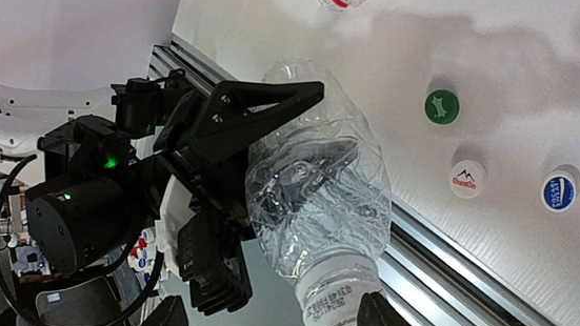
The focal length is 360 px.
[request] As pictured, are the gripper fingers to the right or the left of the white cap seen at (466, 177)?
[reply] left
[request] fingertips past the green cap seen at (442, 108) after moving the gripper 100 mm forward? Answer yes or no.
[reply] No.
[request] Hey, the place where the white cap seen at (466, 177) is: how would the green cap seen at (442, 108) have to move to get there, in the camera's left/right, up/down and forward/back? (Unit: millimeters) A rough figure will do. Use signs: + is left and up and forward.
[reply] [-15, -57, -17]
